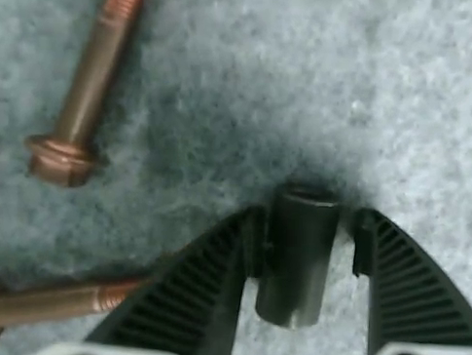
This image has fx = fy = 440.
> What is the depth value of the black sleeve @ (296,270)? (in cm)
10.6 cm
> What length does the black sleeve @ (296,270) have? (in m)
0.034 m
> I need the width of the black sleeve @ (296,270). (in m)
0.016 m
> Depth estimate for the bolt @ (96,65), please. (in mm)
114 mm
